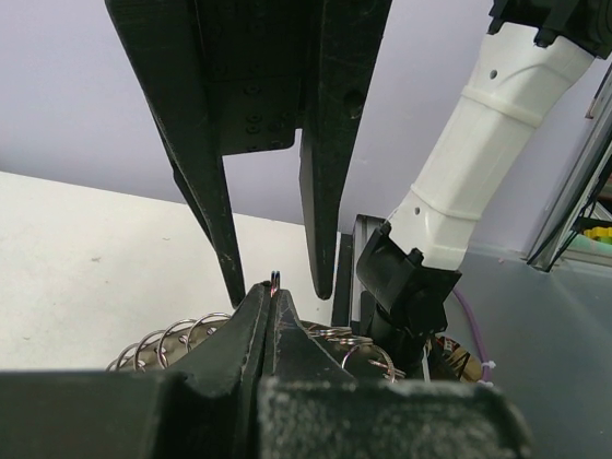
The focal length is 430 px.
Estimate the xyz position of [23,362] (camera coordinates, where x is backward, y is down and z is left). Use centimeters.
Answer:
(-40.1, 13.0, 27.8)

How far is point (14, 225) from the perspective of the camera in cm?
59.0

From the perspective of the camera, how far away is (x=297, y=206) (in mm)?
738

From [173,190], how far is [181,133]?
0.64 meters

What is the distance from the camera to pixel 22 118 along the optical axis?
72.3 cm

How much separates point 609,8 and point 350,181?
451 millimetres

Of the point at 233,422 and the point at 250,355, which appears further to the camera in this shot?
the point at 250,355

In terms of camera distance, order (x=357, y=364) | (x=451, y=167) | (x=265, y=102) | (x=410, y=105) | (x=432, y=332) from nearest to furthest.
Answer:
1. (x=265, y=102)
2. (x=451, y=167)
3. (x=432, y=332)
4. (x=357, y=364)
5. (x=410, y=105)

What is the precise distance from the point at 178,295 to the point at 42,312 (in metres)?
0.15

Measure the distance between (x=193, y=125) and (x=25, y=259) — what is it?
0.51 m

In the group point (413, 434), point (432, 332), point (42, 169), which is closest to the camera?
point (413, 434)

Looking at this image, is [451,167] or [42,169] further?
[42,169]

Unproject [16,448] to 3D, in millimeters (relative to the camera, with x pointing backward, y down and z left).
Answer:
(-29, 16, 21)

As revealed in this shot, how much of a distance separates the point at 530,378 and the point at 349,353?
0.21 metres

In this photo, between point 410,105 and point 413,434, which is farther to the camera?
point 410,105

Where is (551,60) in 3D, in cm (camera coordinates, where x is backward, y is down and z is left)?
(-30.5, -11.6, -16.8)

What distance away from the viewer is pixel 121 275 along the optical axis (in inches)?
20.94

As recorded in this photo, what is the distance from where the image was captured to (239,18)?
135 millimetres

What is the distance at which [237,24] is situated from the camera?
0.447 feet

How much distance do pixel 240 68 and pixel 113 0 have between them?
0.04 metres

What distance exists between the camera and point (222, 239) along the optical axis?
6.34 inches

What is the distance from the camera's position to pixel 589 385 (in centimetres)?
48.9

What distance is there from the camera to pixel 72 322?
454 millimetres
